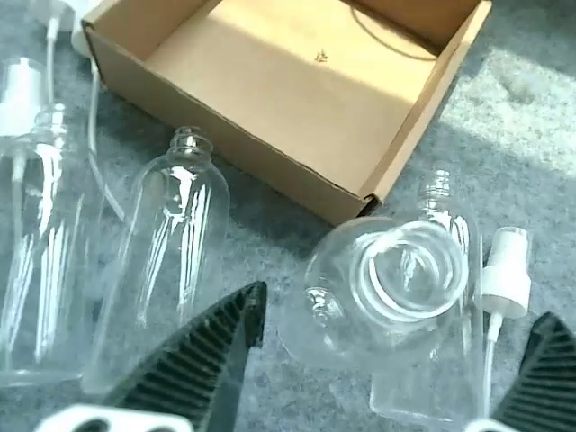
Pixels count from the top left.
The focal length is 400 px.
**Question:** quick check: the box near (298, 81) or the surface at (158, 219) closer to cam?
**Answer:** surface at (158, 219)

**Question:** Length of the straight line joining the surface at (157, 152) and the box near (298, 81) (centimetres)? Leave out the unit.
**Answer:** 9.0

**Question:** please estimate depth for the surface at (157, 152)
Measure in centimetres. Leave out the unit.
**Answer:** 20.5

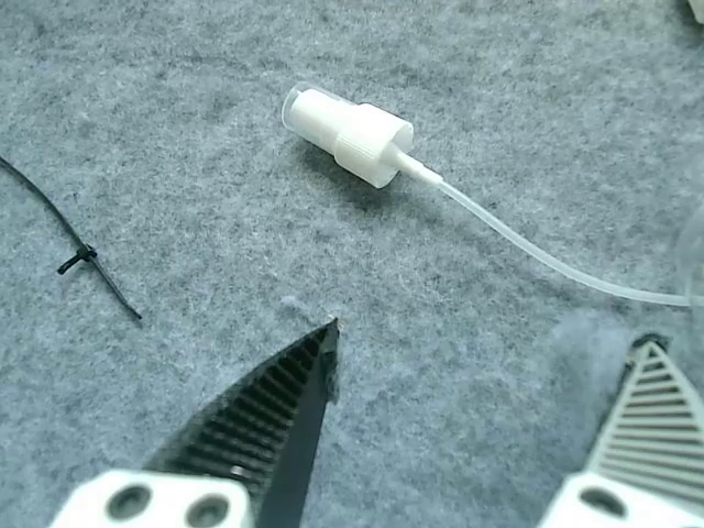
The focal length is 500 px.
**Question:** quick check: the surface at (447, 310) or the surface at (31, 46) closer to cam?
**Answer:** surface at (447, 310)

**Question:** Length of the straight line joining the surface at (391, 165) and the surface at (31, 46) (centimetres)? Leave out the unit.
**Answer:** 17.0

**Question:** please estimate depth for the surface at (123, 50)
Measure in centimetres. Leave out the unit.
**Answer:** 20.2

